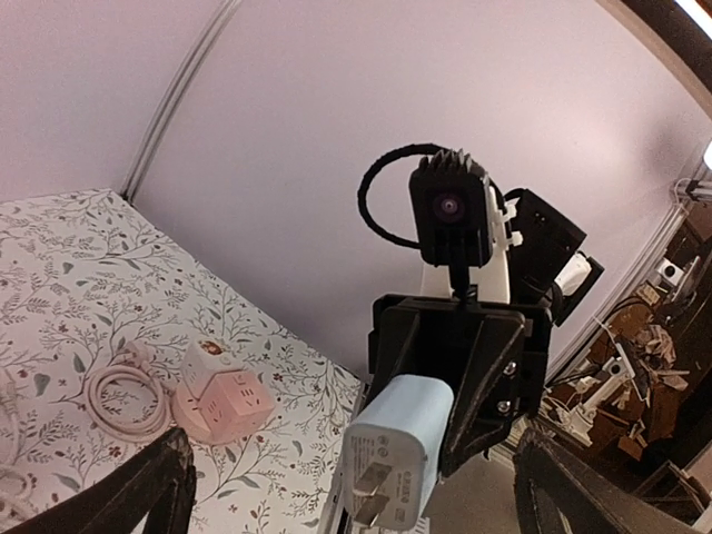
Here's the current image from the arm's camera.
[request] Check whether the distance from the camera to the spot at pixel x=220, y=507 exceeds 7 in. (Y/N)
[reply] Y
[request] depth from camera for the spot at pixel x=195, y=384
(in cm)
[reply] Around 41.3 cm
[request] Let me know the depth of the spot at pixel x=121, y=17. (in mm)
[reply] Around 464 mm
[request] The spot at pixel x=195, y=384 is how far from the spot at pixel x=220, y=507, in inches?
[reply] Around 5.9 in
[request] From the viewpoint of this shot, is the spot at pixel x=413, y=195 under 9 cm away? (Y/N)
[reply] N
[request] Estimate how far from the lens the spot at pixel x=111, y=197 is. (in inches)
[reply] Around 28.0 in
